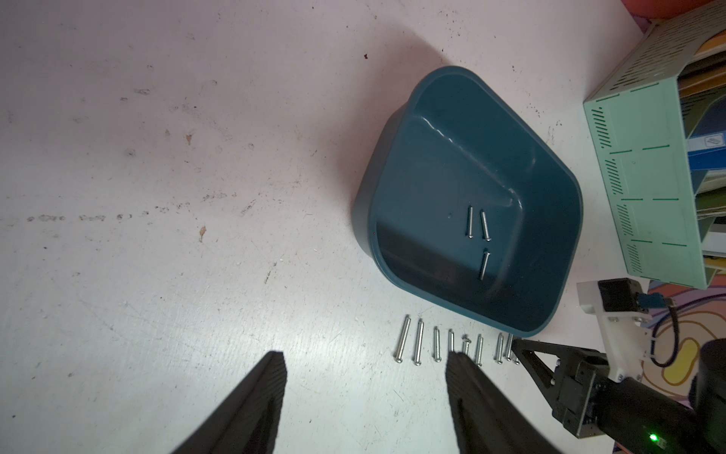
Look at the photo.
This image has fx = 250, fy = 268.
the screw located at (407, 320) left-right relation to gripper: right
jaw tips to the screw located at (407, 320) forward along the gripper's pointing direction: 13 cm
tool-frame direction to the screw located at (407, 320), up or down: down
